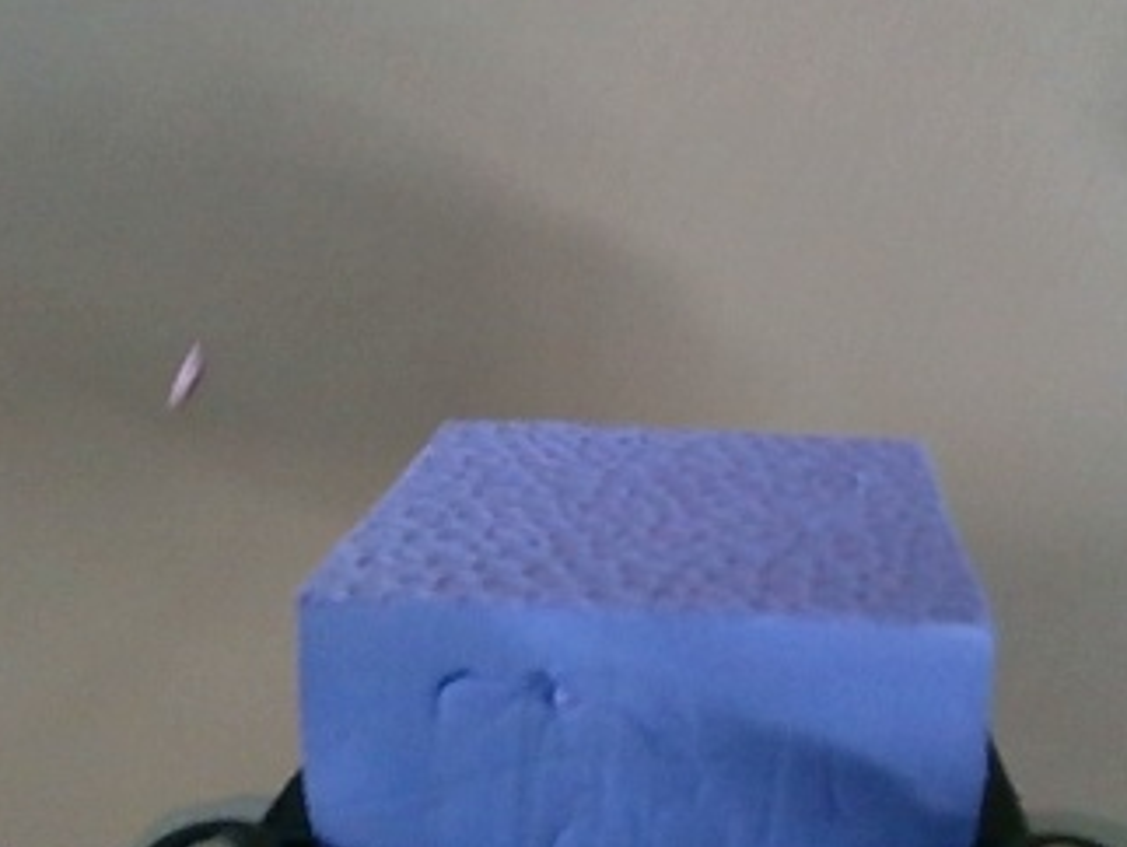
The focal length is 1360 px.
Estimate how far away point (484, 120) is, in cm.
27.2
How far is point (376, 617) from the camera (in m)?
0.109
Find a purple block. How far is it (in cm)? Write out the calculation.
Pixel: (649, 687)
Edge pixels: (306, 756), (985, 756)
Size in pixels = 985 - 306 = 679 px
True size ~ 5.7 cm
Depth = focal length * true size / size in pixels = 1360 * 5.7 / 679 = 11.4 cm
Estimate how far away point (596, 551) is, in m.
0.122
